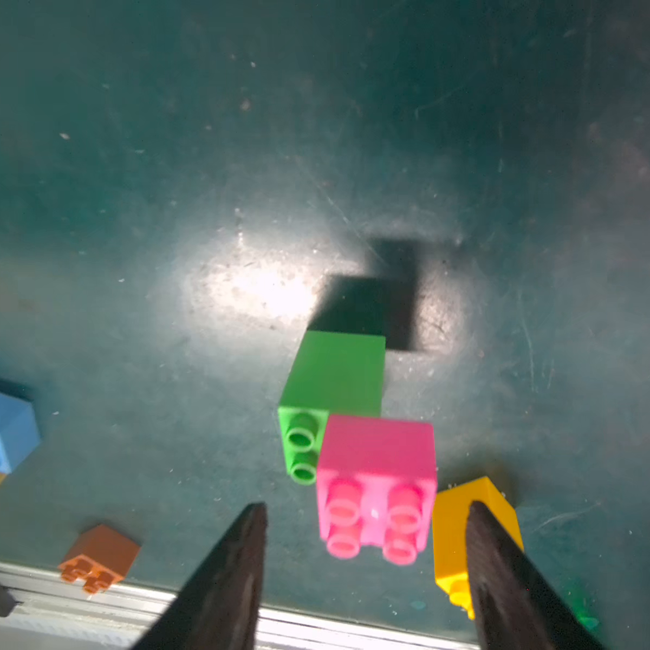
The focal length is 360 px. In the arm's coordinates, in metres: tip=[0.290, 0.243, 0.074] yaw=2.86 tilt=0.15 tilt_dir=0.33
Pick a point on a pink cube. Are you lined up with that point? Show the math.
Pink cube: pixel (376, 483)
Going straight down, the gripper lands at: (359, 515)
Error right in the image ≈ 0.004 m
Error up in the image ≈ 0.008 m
Image right, in the arm's axes = (cos(yaw), sin(yaw)) = (cos(2.86), sin(2.86)) = (-0.961, 0.278)
Image up, in the arm's axes = (-sin(yaw), cos(yaw)) = (-0.278, -0.961)
Move = error right × image right + error up × image up = 0.004 × (-0.961, 0.278) + 0.008 × (-0.278, -0.961) = (-0.006, -0.007) m
Target = tip + move = (0.290, 0.243) + (-0.006, -0.007) = (0.284, 0.236) m
Distance to move = √((-0.006)² + (-0.007)²) = 0.009 m
Lined up (within 0.02 m)? 0.009 < 0.02, so yes
